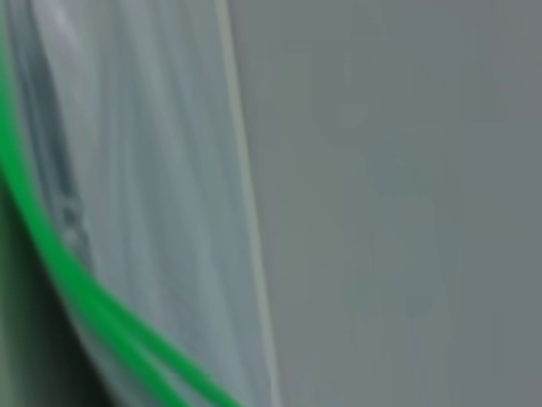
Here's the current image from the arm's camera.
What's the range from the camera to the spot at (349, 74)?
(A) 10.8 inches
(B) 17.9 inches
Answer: B
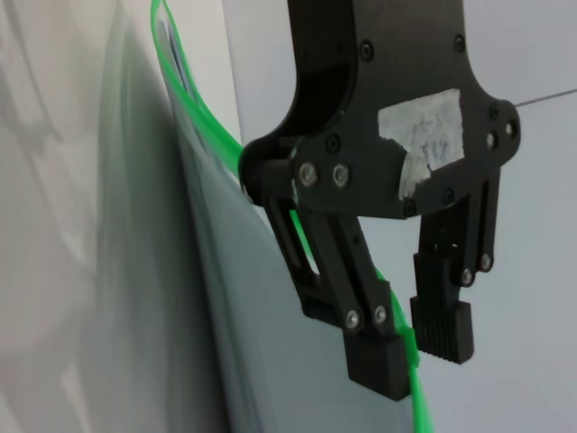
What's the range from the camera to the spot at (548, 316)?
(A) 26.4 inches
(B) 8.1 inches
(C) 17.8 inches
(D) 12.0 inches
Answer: C
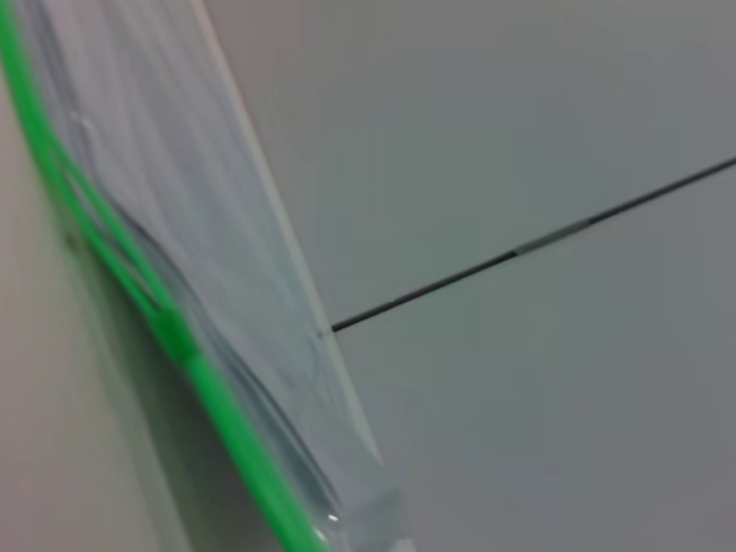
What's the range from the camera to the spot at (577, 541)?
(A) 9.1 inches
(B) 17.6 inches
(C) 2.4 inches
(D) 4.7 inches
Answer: B
